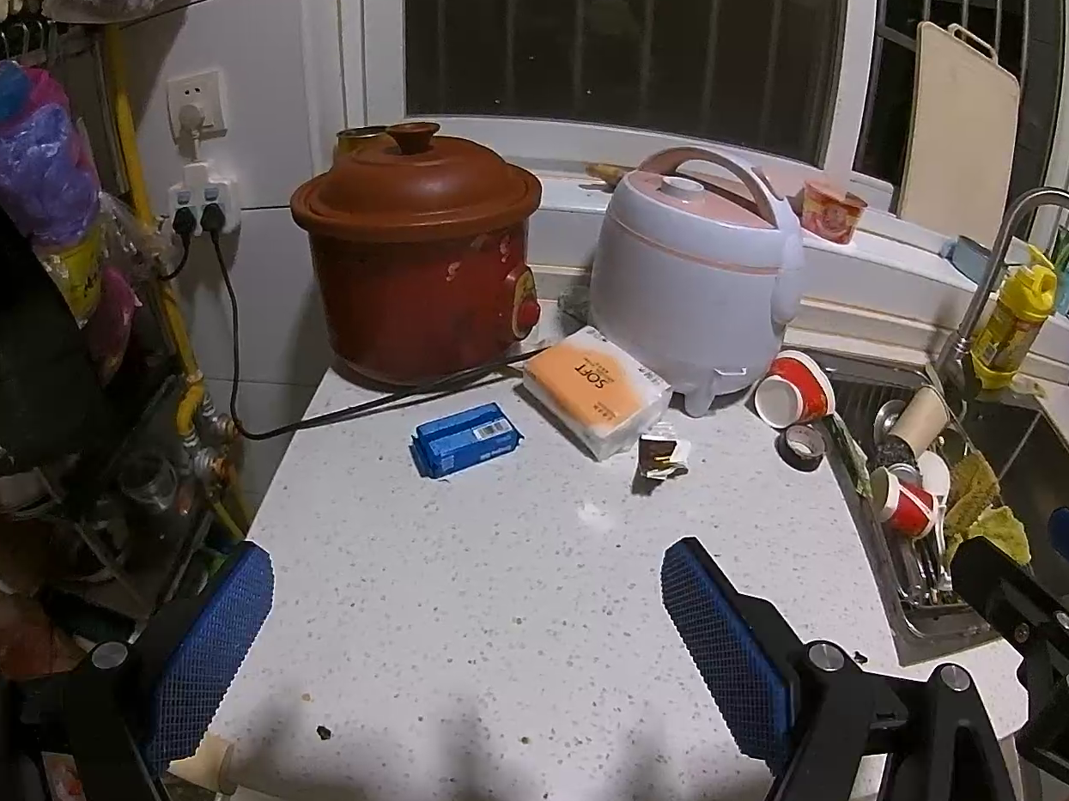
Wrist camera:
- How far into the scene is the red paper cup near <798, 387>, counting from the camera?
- About 451 mm
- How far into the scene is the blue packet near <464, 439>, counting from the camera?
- About 428 mm
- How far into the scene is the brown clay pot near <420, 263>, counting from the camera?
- About 410 mm
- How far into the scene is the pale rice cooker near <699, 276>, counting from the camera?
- About 397 mm
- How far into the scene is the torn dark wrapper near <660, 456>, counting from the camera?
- About 443 mm
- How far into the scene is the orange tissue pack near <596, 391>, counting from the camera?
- About 446 mm
